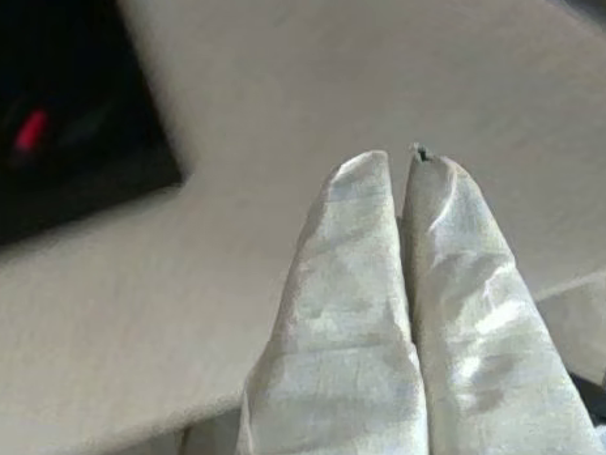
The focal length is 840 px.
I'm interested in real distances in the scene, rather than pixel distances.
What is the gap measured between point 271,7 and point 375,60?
48 millimetres

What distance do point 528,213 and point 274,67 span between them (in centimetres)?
12.0

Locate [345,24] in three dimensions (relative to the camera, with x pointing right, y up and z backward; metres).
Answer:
(0.017, 0.083, -0.345)

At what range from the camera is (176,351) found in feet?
1.200

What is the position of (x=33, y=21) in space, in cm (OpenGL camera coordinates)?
(-11.4, 8.7, -35.6)

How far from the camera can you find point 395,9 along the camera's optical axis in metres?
0.343

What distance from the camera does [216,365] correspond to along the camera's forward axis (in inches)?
14.36

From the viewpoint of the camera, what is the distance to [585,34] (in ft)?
1.105

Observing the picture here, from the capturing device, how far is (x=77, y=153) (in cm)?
36.0

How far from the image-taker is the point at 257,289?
0.359m

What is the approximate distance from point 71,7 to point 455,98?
16.5 cm

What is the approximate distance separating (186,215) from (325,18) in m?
0.101

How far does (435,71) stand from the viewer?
1.125ft

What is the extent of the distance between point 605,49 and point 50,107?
0.232 m

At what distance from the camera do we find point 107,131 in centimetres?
35.8

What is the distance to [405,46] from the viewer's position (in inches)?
13.52

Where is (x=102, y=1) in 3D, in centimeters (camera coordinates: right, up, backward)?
(-8.4, 9.5, -35.3)
